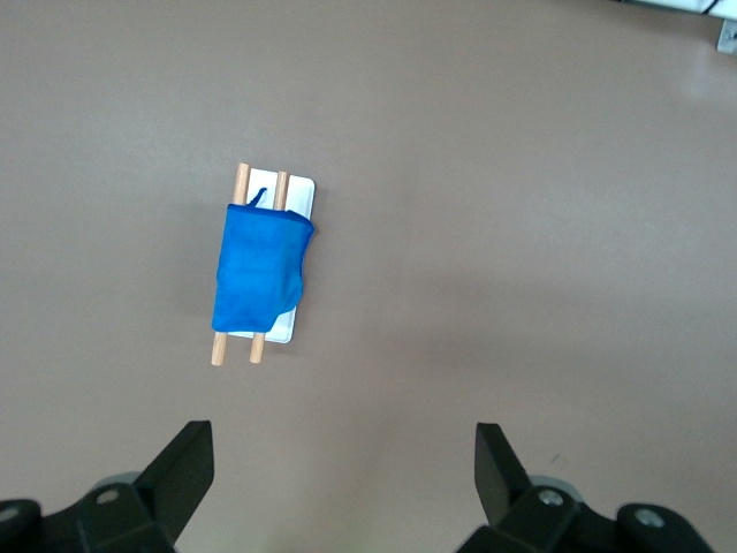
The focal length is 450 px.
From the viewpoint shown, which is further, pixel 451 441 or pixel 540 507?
pixel 451 441

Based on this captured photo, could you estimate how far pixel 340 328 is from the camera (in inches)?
26.43

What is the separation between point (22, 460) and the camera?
0.673 m

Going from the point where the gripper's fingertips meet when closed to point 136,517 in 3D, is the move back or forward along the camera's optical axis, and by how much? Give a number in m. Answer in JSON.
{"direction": "back", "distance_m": 0.059}

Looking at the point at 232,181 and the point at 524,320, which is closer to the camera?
the point at 232,181

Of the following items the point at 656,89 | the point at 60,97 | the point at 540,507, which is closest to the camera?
the point at 540,507

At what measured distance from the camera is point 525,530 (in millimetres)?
94

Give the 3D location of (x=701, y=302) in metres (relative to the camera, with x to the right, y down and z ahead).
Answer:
(0.518, 0.033, 0.695)

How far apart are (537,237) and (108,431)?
0.712 metres

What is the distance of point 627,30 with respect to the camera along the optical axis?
634 mm

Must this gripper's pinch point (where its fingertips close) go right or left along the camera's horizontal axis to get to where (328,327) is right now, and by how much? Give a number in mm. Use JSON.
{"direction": "left", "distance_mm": 55}

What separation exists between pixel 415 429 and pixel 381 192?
1.204 feet

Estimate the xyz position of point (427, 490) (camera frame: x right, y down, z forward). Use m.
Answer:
(0.089, 0.335, 0.714)

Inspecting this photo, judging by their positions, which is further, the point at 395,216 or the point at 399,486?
the point at 399,486

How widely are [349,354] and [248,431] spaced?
19.8cm

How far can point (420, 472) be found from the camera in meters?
0.709

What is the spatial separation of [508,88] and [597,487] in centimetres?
64.8

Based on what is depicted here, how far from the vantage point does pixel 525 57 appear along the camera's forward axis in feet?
2.072

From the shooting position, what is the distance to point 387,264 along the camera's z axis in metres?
0.662

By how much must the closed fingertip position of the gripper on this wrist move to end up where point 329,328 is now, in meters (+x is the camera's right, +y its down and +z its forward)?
(-0.053, 0.009, 0.506)

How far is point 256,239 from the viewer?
520 millimetres

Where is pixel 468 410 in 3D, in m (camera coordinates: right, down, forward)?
(0.151, 0.203, 0.699)

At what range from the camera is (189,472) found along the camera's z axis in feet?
0.438

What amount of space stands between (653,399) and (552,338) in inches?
7.99

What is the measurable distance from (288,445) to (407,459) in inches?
7.39

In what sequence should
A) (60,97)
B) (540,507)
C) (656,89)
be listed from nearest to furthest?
(540,507) → (60,97) → (656,89)

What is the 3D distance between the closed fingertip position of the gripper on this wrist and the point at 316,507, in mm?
625
